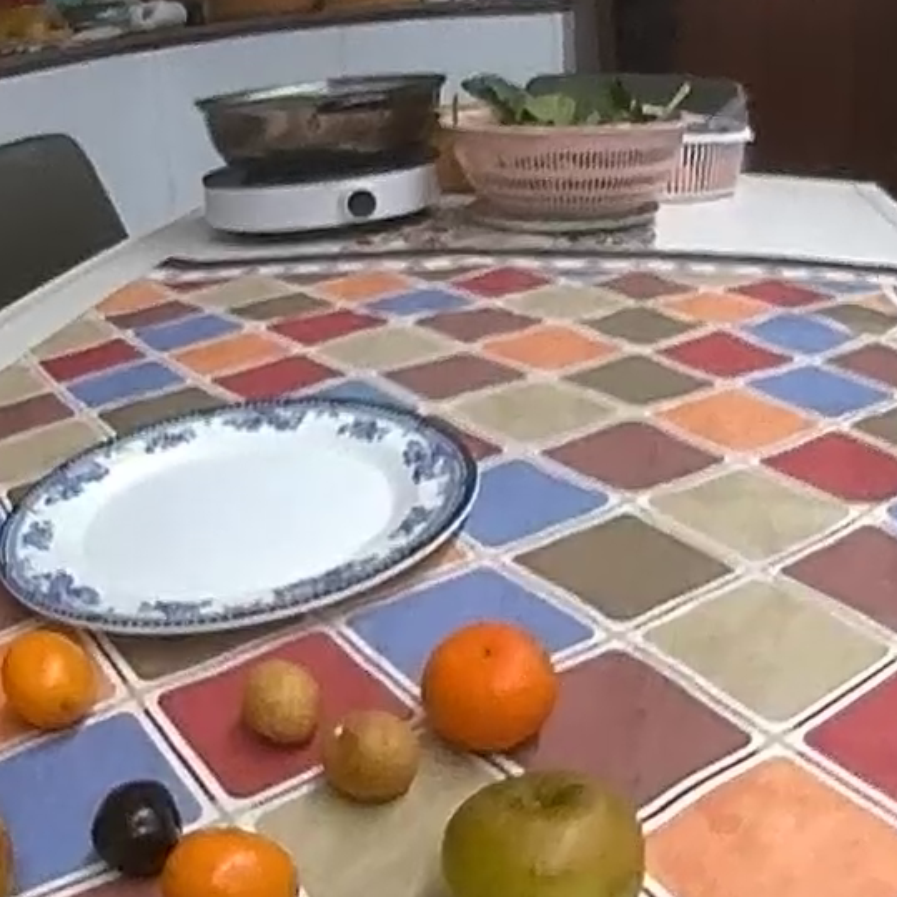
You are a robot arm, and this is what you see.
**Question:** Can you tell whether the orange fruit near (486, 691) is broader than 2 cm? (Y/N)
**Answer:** Y

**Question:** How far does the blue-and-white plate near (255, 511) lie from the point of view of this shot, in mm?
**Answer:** 461 mm

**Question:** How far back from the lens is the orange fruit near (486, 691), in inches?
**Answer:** 11.8 in

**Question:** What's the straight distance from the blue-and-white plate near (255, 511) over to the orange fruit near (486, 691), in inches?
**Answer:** 7.9 in

